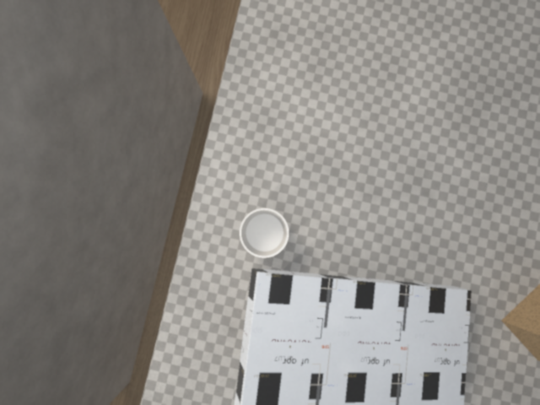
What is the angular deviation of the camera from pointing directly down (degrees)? 5 degrees
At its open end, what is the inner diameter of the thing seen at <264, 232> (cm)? 5.1 cm
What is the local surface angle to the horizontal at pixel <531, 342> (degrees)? 90 degrees
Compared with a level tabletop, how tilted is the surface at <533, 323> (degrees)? 90 degrees
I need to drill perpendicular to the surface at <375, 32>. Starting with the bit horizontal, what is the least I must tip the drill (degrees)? 90 degrees
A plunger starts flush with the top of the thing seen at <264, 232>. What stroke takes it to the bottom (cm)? 3.6 cm
